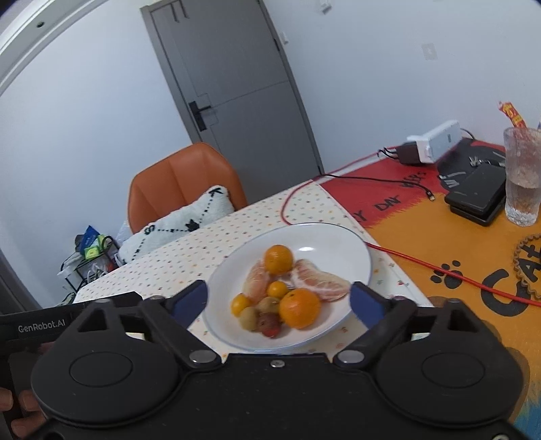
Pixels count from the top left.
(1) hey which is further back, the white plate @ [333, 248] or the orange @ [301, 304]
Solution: the white plate
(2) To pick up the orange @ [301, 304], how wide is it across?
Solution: 40 millimeters
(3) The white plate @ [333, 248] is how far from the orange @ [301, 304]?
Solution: 106 millimeters
